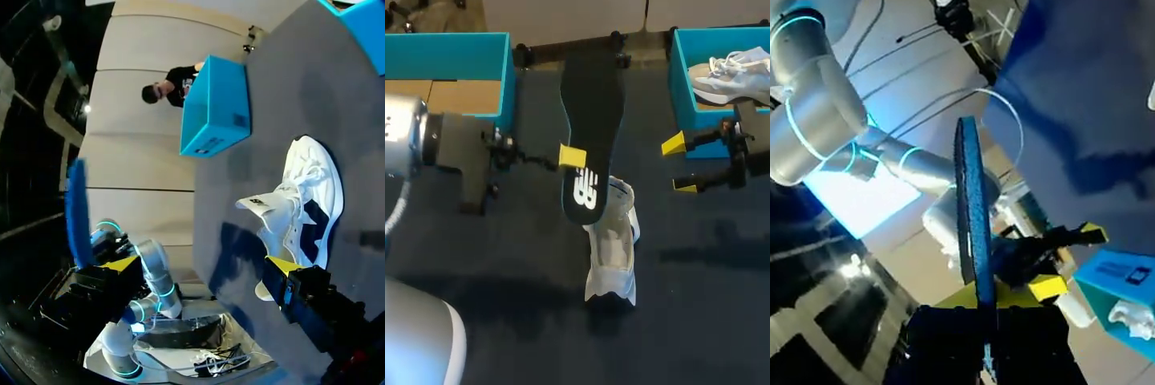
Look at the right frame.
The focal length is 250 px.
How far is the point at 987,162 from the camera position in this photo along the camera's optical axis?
2.30m

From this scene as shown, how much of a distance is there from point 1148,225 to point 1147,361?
190.5 centimetres

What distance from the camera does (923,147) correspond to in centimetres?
219.0

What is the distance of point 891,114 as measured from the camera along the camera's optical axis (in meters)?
2.15

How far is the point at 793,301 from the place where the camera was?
343.1 centimetres

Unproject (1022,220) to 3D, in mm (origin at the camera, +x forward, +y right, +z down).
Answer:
(1832, 450, 215)

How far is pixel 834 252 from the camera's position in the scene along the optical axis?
17.969ft

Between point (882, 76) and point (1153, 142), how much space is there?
231.7 cm

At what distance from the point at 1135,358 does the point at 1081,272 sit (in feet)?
5.74

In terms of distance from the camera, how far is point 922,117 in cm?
216.9

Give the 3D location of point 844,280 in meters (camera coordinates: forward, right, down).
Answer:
(5.250, -2.866, 2.105)

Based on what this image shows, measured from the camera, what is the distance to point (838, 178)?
5.158 feet

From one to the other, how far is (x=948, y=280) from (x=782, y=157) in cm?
229.6

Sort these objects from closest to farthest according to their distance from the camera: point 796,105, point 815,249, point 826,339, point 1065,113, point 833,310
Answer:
point 796,105, point 1065,113, point 826,339, point 833,310, point 815,249

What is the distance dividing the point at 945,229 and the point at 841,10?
1.665 ft

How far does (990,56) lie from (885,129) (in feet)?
3.88

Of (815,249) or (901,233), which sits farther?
(815,249)

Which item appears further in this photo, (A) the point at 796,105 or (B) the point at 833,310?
(B) the point at 833,310

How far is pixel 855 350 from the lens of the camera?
4.00 m

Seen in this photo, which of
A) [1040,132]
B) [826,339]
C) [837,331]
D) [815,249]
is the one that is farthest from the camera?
[815,249]

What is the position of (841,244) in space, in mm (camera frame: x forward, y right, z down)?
(5861, -3183, 1346)

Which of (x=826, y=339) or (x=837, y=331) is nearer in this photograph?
(x=826, y=339)

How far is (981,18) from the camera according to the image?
5.835 feet
